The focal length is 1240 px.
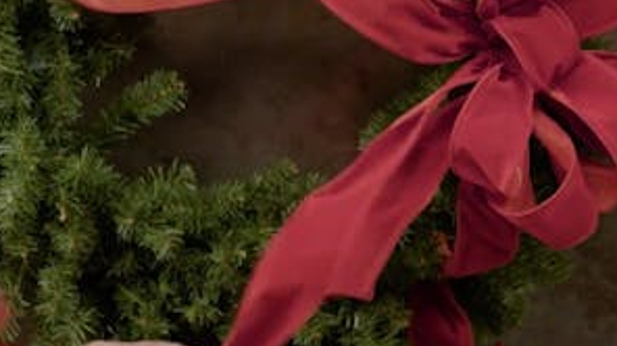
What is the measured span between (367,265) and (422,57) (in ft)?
0.65

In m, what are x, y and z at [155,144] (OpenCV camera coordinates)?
(-0.18, -0.03, 1.42)

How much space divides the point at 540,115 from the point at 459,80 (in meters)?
0.08

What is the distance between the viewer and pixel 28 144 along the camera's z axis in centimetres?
118

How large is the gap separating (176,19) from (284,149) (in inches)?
7.6

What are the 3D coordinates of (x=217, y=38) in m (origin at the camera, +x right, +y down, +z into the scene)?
(-0.10, -0.15, 1.42)

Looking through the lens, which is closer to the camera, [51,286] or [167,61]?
[51,286]

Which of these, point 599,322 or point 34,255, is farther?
point 599,322

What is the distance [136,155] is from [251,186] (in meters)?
0.23

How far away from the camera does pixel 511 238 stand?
3.92 ft

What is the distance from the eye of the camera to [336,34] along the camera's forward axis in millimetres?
1425

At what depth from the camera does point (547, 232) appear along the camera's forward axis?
1.15 m

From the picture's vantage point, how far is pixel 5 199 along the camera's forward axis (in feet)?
3.82

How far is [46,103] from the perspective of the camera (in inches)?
48.2

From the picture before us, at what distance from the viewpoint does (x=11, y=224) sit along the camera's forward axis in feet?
3.85

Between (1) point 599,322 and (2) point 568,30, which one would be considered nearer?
(2) point 568,30

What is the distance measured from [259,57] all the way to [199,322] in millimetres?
360

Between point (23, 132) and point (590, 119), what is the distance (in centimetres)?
53

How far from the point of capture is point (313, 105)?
143 centimetres

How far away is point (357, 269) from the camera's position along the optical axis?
3.67ft

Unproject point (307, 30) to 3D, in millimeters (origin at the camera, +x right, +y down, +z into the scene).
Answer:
(-1, -164, 1425)
